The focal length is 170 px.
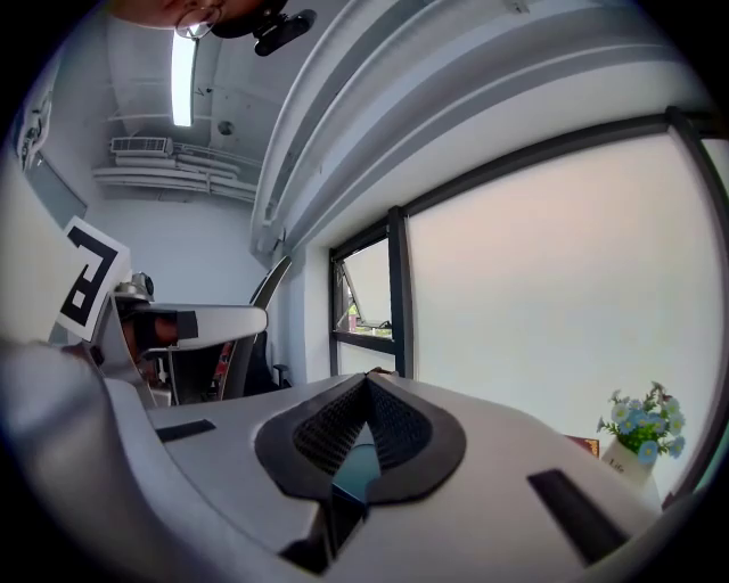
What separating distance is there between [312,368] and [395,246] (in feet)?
4.351

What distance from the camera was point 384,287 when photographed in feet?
4.600

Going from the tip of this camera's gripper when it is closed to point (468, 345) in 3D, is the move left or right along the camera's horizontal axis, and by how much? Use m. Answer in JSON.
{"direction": "right", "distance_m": 0.497}

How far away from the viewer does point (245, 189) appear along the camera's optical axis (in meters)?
1.849

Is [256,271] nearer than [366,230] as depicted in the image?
No

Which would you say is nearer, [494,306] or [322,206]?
[494,306]

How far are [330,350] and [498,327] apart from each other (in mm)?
1450

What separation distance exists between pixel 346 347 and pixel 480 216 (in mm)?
1445

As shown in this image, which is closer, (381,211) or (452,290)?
(452,290)

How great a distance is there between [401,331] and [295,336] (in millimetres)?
1325

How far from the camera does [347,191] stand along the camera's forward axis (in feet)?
3.566

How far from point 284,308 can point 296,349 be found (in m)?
0.633

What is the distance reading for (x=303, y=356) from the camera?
5.073 ft

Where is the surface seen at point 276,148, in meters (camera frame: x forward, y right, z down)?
(0.718, -0.496, -0.780)

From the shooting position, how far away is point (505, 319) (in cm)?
61.8

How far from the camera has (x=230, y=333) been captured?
107mm

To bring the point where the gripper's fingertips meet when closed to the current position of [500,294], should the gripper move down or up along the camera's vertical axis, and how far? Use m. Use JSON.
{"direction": "up", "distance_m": 0.038}

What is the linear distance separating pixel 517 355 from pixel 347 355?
131.7 cm

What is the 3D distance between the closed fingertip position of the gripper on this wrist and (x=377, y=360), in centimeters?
120.5

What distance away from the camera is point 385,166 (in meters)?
0.776

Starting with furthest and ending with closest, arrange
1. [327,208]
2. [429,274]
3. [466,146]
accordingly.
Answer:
1. [327,208]
2. [429,274]
3. [466,146]

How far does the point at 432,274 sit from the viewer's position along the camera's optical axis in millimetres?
930

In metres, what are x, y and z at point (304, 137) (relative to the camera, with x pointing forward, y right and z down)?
(1.646, -0.772, -1.908)

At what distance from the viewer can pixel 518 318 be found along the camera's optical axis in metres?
0.573

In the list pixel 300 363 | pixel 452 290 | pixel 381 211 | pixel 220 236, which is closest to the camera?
pixel 452 290

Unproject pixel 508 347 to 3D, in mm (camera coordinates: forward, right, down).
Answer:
(593, 603, 243)

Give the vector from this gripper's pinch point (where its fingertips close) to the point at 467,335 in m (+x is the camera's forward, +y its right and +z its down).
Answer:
(0.642, 0.492, 0.162)
